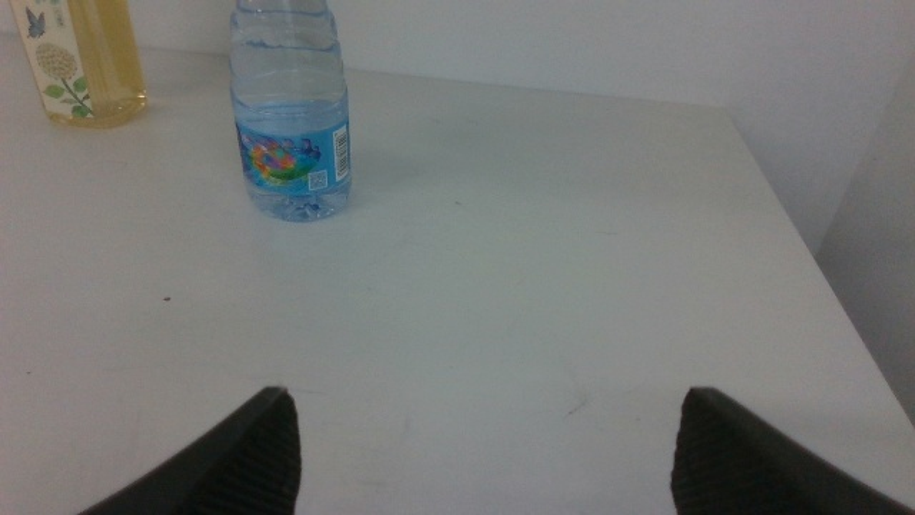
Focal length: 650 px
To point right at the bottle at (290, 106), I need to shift 0.100 m to the left and 0.024 m up.
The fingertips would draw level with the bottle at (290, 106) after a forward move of 0.264 m.
